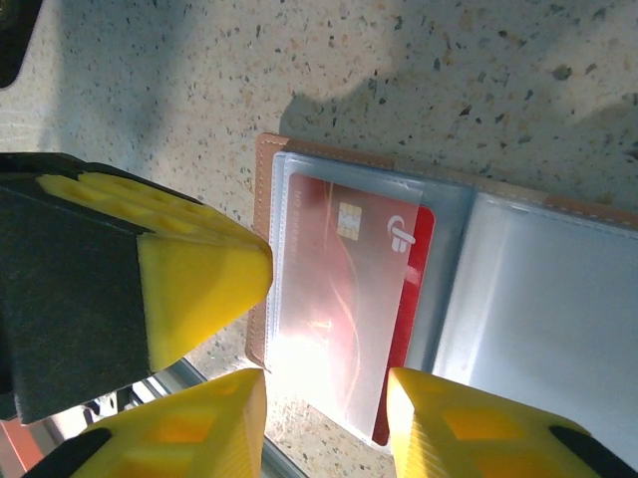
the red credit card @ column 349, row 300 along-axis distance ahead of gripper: 39 millimeters.
